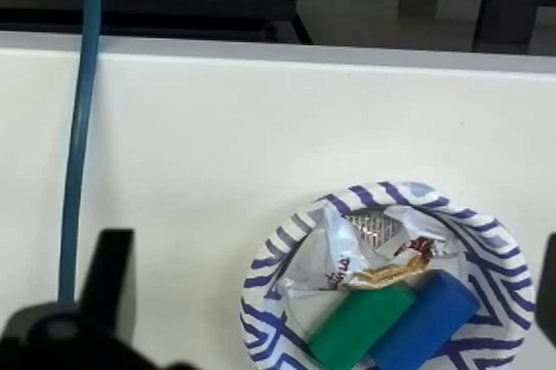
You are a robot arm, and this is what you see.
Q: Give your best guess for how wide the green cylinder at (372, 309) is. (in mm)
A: 27 millimetres
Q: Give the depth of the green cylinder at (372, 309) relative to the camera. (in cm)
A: 40.5 centimetres
